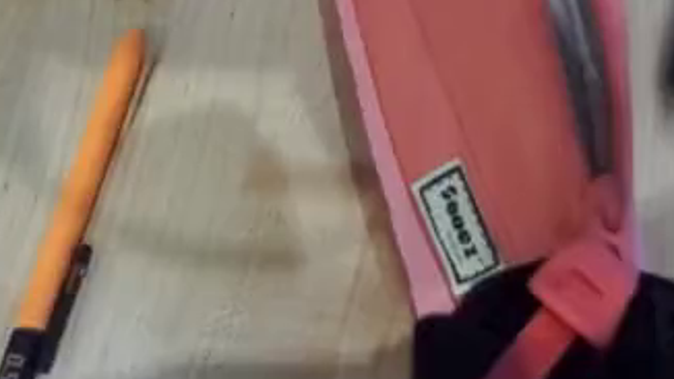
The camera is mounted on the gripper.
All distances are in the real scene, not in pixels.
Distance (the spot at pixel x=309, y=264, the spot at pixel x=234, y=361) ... 4.1 centimetres
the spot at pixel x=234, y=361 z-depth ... 24.9 centimetres
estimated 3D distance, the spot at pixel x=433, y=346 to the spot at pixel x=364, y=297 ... 11.0 centimetres
